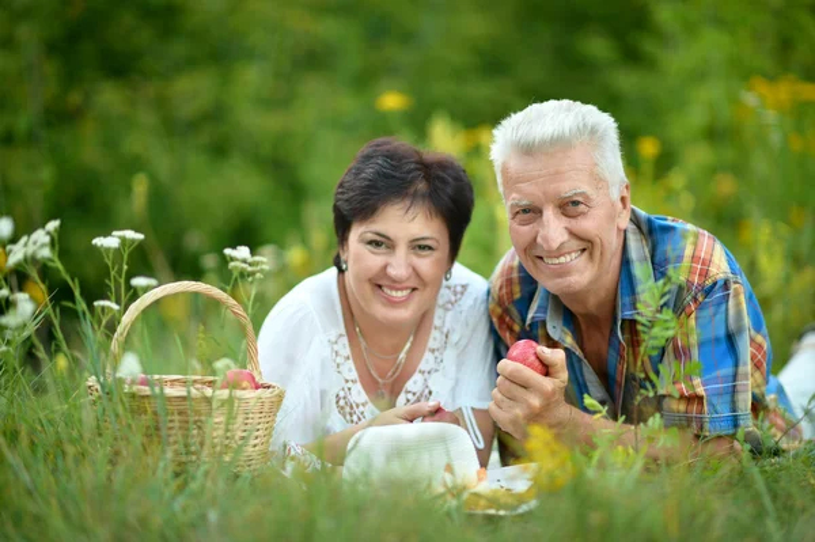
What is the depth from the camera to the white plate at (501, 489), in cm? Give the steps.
Edge pixels: (466, 498), (535, 498)
True size parallel to the image plane ≈ 19.8 cm
Size in the image = 535 - 466 = 69 px
Focal length ≈ 870 px
Distance = focal length × true size / size in the image = 870 × 19.8 / 69 = 249.7 cm
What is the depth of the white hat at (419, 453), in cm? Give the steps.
Edge pixels: (346, 450), (479, 461)
True size parallel to the image plane ≈ 36.5 cm
Size in the image = √((479 - 346)² + (461 - 450)²) = 133 px
Distance = focal length × true size / size in the image = 870 × 36.5 / 133 = 238.8 cm
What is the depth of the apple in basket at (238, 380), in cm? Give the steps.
Edge pixels: (221, 383), (260, 384)
True size parallel to the image plane ≈ 11.2 cm
Size in the image = √((260 - 221)² + (384 - 383)²) = 39 px
Distance = focal length × true size / size in the image = 870 × 11.2 / 39 = 249.8 cm
